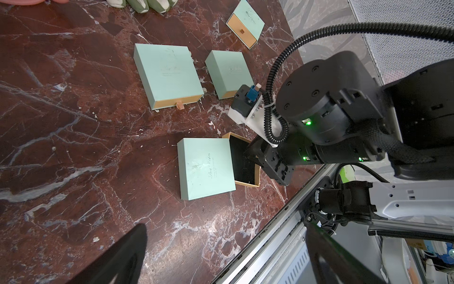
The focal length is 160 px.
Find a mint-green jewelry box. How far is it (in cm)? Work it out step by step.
Position in the image: (205, 167)
Edges: (179, 169), (232, 165)
Size in the image = √((232 - 179)² + (169 - 165)²) = 53 px
Real size ≈ 9.5 cm
Distance = focal length · real size / size in the image = 160 · 9.5 / 53 = 28.7 cm
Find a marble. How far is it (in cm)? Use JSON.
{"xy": [89, 161], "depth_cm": 21.5}
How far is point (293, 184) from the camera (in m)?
0.444
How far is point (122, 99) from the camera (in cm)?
25.5
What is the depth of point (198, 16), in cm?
38.6
